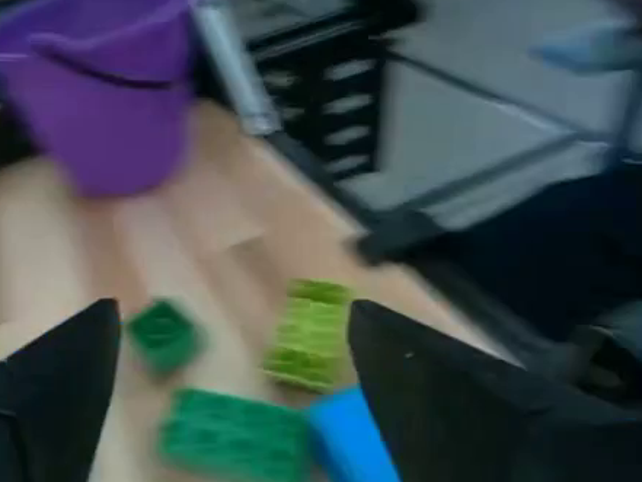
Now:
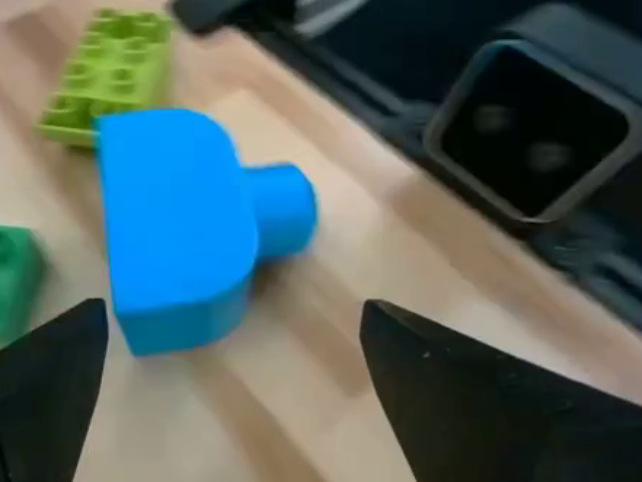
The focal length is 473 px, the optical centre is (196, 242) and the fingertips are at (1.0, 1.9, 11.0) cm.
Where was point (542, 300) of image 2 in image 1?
out of view
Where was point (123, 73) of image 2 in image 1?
[317, 333]
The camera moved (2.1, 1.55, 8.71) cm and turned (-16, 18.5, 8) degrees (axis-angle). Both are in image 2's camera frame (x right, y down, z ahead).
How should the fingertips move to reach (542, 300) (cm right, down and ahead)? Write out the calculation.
Match in image 1: out of view, so can't triangulate
Depth by eye ≈ 14.1 cm
Right of the camera ≈ 10.5 cm
Down from the camera ≈ 1.8 cm
From the fingertips = (right, down, depth) - fingertips = (10.5, 1.8, 14.1) - (1.0, 1.9, 11.0) = (9.5, -0.1, 3.1) cm
Between the fingers? no
